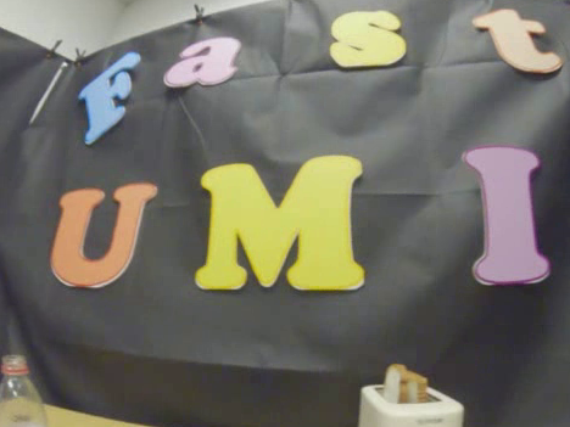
distance the point at (14,173) and the point at (279,139)
Use cm. No need to be exact. 113
Please tell me the depth of the point at (14,173) as seen from the camera. Use cm. No need to be exact. 135
quick q: the point at (279,139) under 60 centimeters from the cam? True or false? false
What's the z-distance of the point at (305,240) from the camera (cm)? No need to be exact. 84
If you measured straight from the point at (305,240) to the point at (431,186) with a ruler, what would you get (cm)? No need to be exact. 29
Any idea how far the point at (60,253) is from the point at (440,235) (cm)? No need to be exact. 106
Find the distance between the point at (194,235) and the camera. Use cm. No need to be exact. 95
Give the depth of the point at (440,235) relative to the camera. Use cm. No need to be exact. 74
